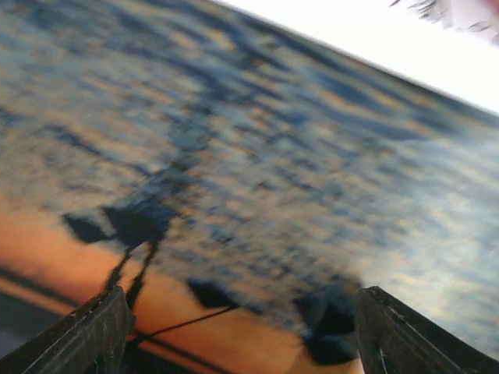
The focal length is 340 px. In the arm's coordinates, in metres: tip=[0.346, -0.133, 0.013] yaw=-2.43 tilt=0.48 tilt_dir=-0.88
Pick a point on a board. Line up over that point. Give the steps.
Board: pixel (315, 177)
Going straight down, the gripper lands at: (239, 305)
Gap right in the picture ~ 0.021 m
Gap up in the picture ~ 0.037 m
Picture right, in the arm's axes = (cos(yaw), sin(yaw)) = (cos(-2.43), sin(-2.43)) = (-0.757, -0.653)
Picture up, in the arm's axes = (-sin(yaw), cos(yaw)) = (0.653, -0.757)
Move = gap right * picture right + gap up * picture up = 0.021 * (-0.757, -0.653) + 0.037 * (0.653, -0.757) = (0.008, -0.042) m
Target = tip + move = (0.346, -0.133) + (0.008, -0.042) = (0.354, -0.175) m
Distance to move = sqrt(0.008**2 + (-0.042)**2) = 0.043 m
Lined up before moving (within 0.02 m)? 0.043 >= 0.02, so no
